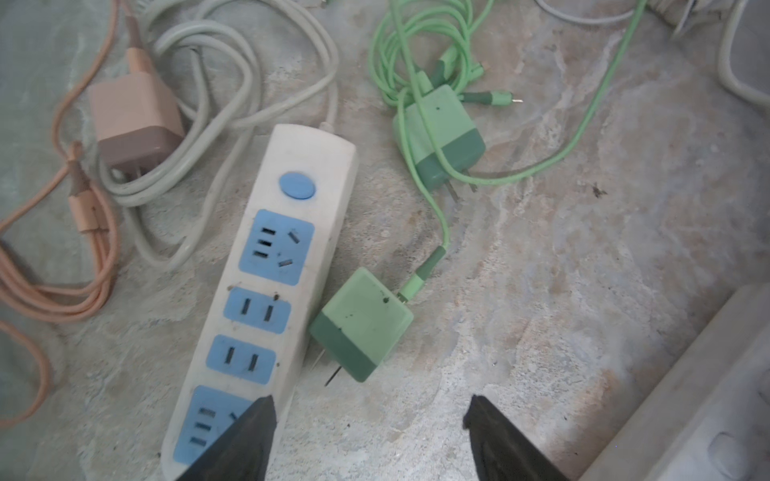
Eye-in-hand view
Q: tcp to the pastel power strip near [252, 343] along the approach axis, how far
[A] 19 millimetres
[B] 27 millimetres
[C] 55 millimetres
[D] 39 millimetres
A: D
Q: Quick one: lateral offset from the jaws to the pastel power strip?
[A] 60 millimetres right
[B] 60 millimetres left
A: B
